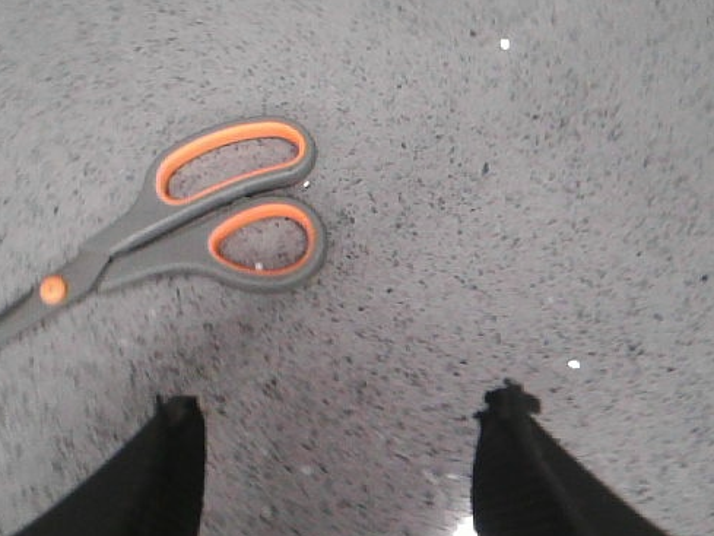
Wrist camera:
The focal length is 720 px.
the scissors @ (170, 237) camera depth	11.6 in
